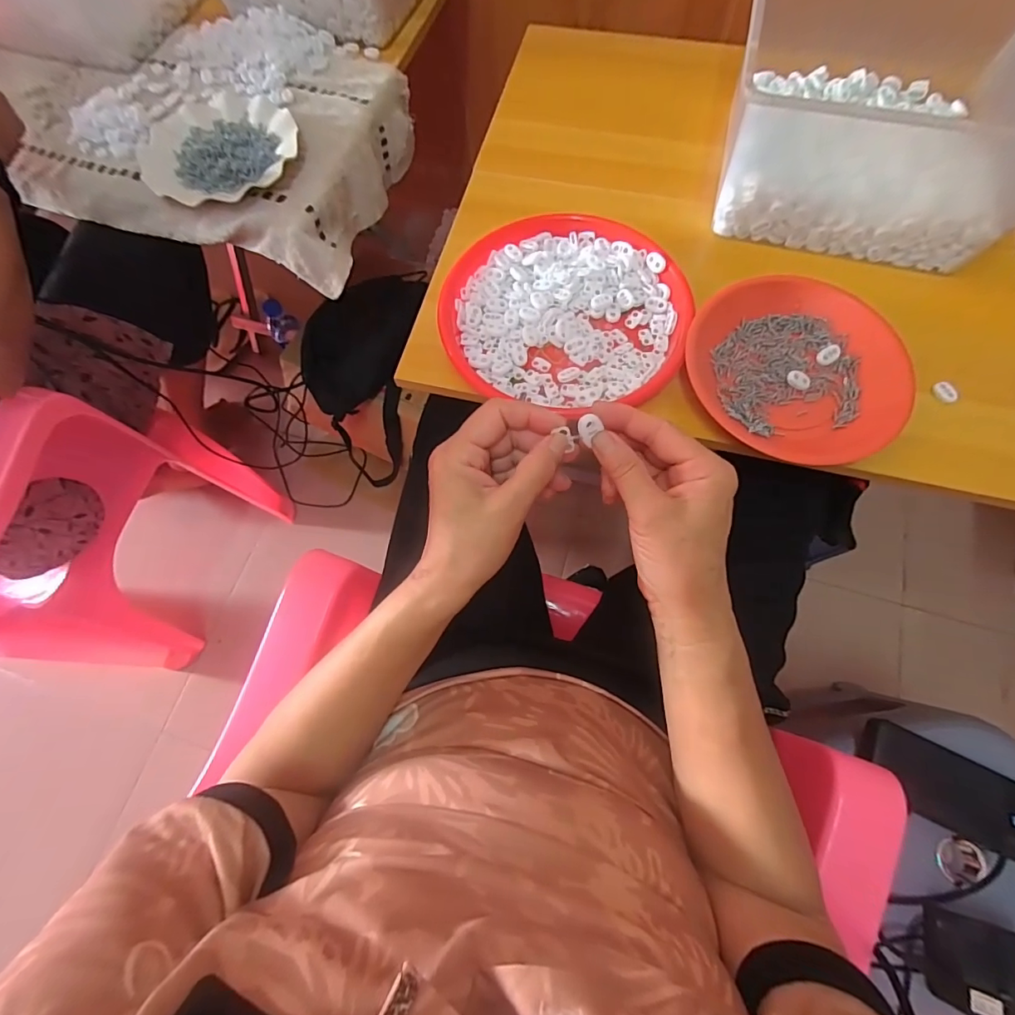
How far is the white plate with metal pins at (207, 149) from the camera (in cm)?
57.1
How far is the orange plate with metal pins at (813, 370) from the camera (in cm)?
44.5
